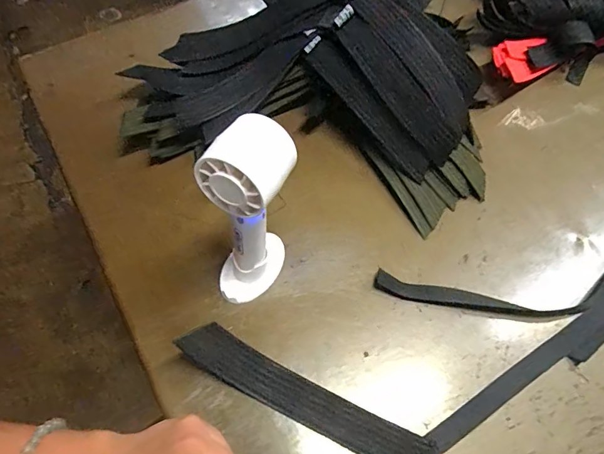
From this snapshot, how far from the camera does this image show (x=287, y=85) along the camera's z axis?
0.443 metres

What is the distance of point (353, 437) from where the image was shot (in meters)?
0.310

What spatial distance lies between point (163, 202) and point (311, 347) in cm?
21.1

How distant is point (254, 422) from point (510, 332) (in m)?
0.222

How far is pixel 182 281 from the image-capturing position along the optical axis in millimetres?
382

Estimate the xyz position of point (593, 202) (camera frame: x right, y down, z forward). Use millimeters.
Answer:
(296, -25, 419)

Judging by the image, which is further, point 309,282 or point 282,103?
point 282,103

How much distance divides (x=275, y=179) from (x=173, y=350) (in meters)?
0.181

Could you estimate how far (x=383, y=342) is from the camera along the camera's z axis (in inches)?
13.55

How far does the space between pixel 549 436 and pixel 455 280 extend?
134 mm

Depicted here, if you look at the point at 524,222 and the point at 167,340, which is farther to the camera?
the point at 524,222

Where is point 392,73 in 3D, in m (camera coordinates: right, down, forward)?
(0.091, -0.155, 0.415)

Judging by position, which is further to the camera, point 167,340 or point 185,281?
point 185,281

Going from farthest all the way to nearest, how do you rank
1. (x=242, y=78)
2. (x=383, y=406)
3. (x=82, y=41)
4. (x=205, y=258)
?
(x=82, y=41) > (x=242, y=78) > (x=205, y=258) > (x=383, y=406)

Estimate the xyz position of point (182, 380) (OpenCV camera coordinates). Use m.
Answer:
(-0.096, 0.123, 0.331)

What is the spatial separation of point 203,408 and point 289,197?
209mm

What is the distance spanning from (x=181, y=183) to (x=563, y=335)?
37.8cm

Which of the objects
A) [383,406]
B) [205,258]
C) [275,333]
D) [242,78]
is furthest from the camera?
[242,78]

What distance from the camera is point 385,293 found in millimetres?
366

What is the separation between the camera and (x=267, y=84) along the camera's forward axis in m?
0.439

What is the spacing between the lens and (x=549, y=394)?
0.323 metres

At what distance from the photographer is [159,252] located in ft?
1.321

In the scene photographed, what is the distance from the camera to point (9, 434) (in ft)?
0.998
